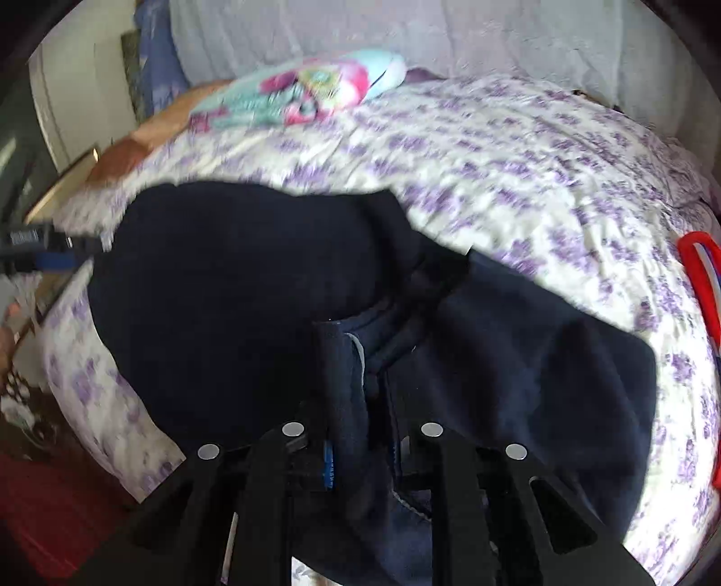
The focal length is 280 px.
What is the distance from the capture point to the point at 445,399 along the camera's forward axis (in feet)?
0.417

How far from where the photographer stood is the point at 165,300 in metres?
0.173

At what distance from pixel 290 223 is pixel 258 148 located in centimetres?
25.3

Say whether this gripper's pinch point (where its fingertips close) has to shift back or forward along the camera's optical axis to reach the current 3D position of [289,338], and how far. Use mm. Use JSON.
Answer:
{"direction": "forward", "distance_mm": 29}

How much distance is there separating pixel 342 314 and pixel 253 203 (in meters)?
0.139

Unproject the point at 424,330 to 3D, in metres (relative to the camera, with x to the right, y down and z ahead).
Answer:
(0.034, 0.013, 0.148)

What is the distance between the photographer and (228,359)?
15.1 centimetres

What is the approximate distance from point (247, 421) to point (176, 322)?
0.306 feet

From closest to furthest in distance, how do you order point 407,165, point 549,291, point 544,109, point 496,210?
point 549,291 < point 496,210 < point 407,165 < point 544,109

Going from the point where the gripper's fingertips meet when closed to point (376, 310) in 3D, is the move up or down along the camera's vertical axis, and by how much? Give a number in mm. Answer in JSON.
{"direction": "up", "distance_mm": 34}

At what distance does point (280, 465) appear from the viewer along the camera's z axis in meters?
0.058

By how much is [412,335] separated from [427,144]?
329mm

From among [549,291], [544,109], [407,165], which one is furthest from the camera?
[544,109]

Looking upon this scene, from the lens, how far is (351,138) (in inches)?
14.45

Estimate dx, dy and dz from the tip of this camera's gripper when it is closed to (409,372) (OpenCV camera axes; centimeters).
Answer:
(2.3, -0.3, 0.6)

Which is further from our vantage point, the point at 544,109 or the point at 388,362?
the point at 544,109

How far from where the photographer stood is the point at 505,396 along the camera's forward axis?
121 mm

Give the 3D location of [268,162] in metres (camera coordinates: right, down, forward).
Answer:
(-0.124, -0.192, 0.319)

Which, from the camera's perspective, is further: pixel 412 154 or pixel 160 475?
pixel 412 154

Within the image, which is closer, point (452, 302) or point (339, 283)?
point (452, 302)

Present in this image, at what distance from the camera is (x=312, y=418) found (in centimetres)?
8.3

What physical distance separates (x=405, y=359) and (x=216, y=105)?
70.3 centimetres

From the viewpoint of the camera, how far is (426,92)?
20.87 inches

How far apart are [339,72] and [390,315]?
53.7 cm

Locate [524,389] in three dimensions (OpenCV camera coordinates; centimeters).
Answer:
(8.7, 4.5, 12.5)

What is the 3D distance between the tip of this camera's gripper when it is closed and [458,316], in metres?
0.062

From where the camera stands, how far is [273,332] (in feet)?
0.529
